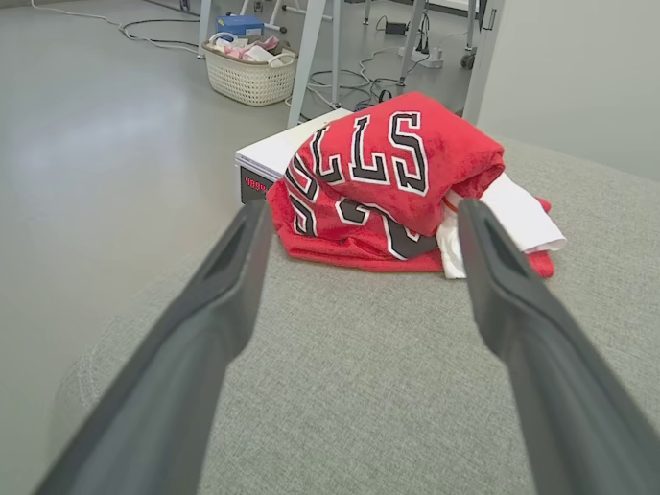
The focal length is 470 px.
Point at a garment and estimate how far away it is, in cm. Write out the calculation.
Pixel: (399, 154)
Endpoints: (334, 263), (434, 101)
Span in pixels = sqrt((434 - 334)^2 + (263 - 101)^2) = 190 px
Actual span ≈ 13.3 cm
Depth = focal length * actual span / span in pixels = 470 * 13.3 / 190 = 32.9 cm
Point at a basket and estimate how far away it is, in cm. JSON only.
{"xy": [258, 82], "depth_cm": 140.7}
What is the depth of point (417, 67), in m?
2.054
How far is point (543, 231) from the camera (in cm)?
32.9
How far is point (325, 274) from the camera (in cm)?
32.5
